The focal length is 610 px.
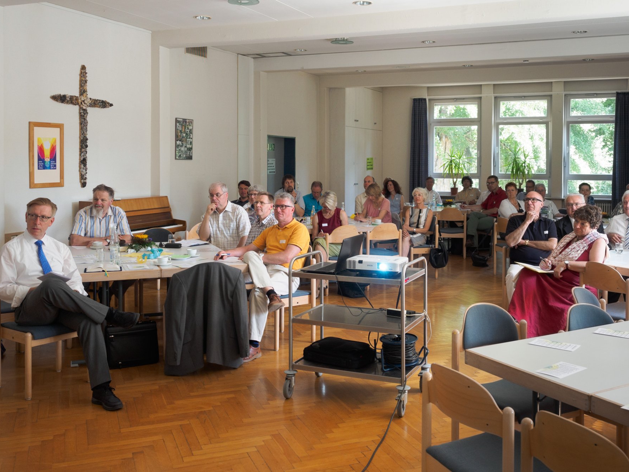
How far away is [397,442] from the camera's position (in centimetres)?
344

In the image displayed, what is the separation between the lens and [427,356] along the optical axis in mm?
4480

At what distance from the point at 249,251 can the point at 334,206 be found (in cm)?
261

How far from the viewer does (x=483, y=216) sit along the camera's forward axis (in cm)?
1129

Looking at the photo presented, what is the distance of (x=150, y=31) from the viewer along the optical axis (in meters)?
8.44

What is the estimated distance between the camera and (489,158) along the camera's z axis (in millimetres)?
14391

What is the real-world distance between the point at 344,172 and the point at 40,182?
24.6ft

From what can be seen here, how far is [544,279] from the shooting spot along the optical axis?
503cm

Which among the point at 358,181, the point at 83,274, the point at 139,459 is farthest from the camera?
the point at 358,181

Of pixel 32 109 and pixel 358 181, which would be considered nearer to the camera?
pixel 32 109

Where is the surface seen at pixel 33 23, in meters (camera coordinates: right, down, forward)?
(-3.11, -2.34, 6.77)

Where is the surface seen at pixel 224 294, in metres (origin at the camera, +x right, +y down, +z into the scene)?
(-0.66, 0.42, 4.45)

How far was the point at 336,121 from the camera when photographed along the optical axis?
43.9ft

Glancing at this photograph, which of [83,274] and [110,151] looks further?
[110,151]

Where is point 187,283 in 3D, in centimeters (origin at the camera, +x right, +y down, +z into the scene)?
(-91, 34, 439)

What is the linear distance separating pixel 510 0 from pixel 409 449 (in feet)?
17.0

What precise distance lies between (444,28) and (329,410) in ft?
15.8

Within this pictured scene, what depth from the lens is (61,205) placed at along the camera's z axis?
7.32m

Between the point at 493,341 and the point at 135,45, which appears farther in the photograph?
the point at 135,45

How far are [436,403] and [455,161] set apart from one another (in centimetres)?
1298

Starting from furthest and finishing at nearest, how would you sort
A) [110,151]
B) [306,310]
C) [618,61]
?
[618,61], [110,151], [306,310]

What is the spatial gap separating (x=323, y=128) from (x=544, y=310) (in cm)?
910

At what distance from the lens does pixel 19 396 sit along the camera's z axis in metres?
4.08
